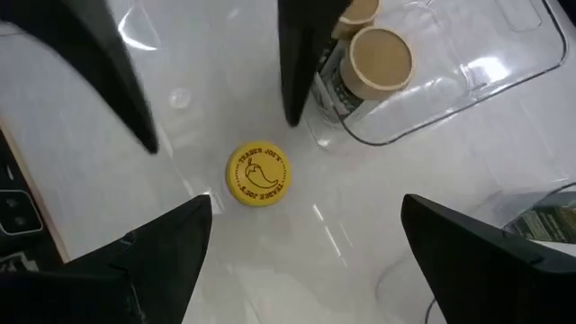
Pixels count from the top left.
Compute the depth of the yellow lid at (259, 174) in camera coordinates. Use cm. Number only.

21.5

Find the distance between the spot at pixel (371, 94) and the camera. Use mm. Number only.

242

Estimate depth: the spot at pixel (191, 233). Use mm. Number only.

86

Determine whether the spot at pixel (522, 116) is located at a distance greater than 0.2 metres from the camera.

yes

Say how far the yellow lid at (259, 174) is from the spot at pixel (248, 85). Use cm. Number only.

16.1

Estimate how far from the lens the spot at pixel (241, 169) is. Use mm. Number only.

213

